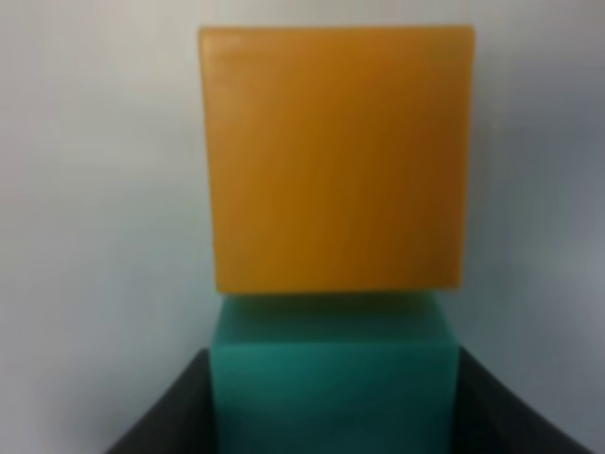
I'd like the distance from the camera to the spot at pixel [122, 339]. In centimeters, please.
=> Roughly 12.8 centimeters.
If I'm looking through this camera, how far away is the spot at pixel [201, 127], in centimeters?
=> 12.1 centimeters or so.
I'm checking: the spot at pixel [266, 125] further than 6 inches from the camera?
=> no
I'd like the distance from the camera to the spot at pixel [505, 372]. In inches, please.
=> I'd estimate 5.4 inches.
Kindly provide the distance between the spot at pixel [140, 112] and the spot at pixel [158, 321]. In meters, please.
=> Straight line: 0.045 meters.
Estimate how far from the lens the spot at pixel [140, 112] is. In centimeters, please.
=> Approximately 12.0 centimeters.
